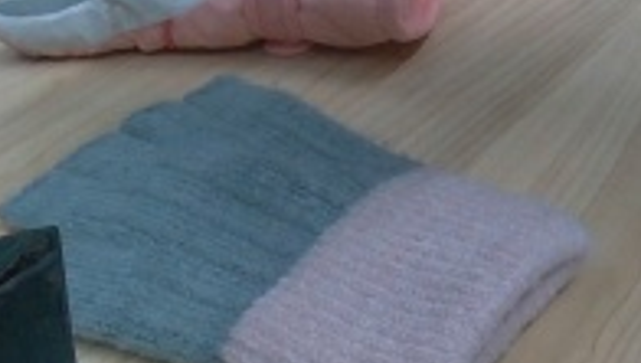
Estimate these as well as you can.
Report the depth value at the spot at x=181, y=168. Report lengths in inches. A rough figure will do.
Estimated at 9 in.
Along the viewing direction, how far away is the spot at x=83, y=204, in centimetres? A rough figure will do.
Depth: 21 cm.
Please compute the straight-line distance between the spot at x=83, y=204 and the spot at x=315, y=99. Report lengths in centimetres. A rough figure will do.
They're about 9 cm apart.
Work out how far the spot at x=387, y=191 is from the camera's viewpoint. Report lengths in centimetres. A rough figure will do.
19 cm or so.
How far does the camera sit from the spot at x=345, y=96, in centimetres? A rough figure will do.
I'd say 27 cm.
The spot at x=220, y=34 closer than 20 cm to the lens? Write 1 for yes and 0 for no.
0
